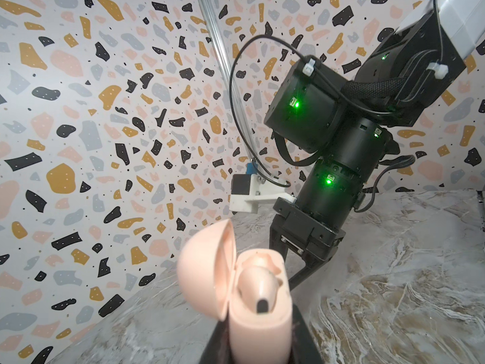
(1) Toward the pale pink charging case at (210, 268), how far does the seated earbud at (257, 285) need to go in each camera direction: left/right, up/down, forward/back?
Solution: 0.015 m left, 0.005 m up, 0.001 m forward.
(2) Is the seated earbud at (257, 285) small enough across to fit between gripper fingers set to 0.031 m?
a. Yes
b. No
Solution: a. Yes
